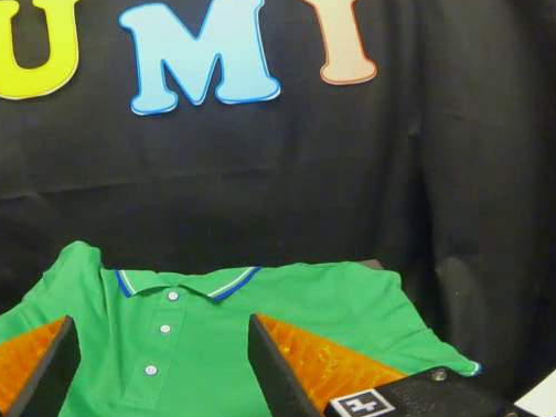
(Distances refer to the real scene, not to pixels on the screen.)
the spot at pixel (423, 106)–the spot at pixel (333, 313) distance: 71.4 centimetres
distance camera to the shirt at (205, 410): 20.9 centimetres
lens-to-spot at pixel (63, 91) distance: 69.4 centimetres
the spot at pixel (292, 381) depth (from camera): 10.3 centimetres
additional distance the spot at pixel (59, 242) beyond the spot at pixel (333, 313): 48.3 centimetres
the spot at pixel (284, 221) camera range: 92.7 centimetres
